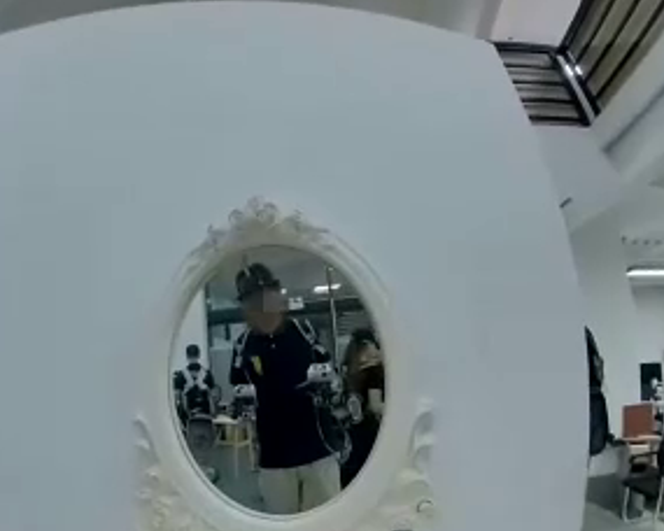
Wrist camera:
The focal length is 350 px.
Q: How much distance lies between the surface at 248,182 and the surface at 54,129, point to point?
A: about 72.2 centimeters
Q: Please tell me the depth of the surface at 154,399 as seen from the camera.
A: about 65.1 centimeters
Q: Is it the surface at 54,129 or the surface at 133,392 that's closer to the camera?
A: the surface at 133,392
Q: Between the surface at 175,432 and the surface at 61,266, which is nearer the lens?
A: the surface at 175,432
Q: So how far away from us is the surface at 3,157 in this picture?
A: about 90.2 centimeters
